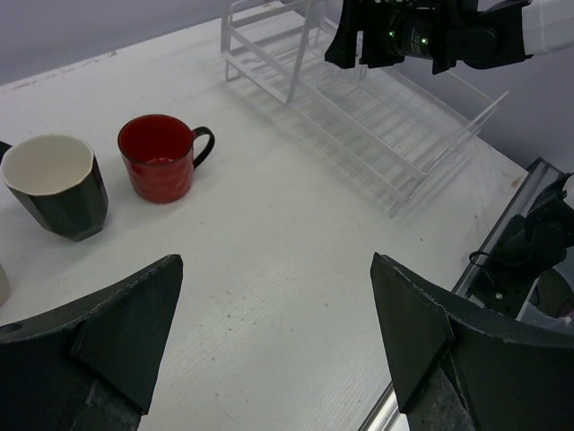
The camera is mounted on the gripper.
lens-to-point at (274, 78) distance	68 centimeters
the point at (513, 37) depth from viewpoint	36 centimeters
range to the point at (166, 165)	41 centimeters
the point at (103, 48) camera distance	64 centimeters
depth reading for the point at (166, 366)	37 centimeters
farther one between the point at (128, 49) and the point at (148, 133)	The point at (128, 49)
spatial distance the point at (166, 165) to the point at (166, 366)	23 centimeters
